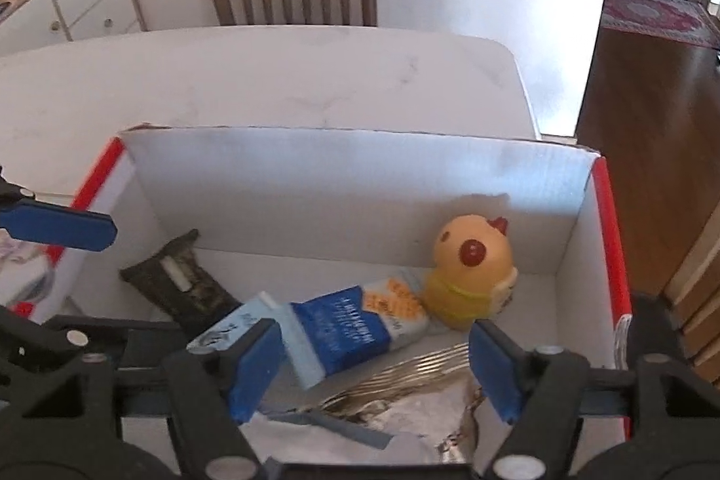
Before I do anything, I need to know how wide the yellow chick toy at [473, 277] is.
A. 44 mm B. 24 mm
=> A. 44 mm
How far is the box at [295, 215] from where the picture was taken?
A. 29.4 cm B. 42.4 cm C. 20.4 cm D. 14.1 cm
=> A. 29.4 cm
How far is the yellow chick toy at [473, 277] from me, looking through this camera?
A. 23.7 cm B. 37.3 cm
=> A. 23.7 cm
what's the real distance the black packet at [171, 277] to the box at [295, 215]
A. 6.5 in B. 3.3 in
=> B. 3.3 in
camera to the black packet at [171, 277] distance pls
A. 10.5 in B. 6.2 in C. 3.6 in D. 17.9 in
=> A. 10.5 in
